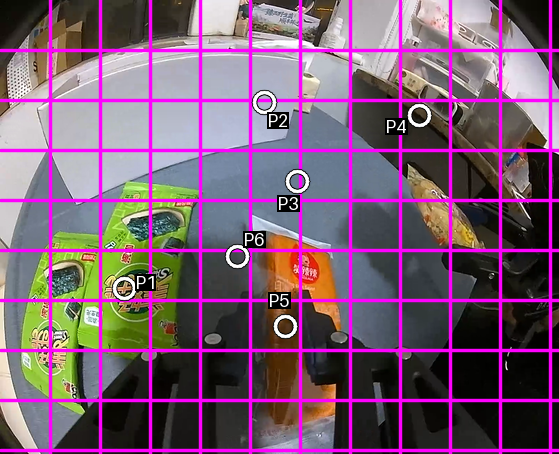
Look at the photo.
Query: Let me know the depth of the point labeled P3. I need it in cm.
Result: 22.9 cm
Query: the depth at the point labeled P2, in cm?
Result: 20.9 cm
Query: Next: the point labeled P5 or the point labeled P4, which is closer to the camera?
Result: the point labeled P5
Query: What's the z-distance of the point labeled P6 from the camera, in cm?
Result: 16.3 cm
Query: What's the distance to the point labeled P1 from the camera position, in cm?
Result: 11.3 cm
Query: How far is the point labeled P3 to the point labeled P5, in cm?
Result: 16.3 cm
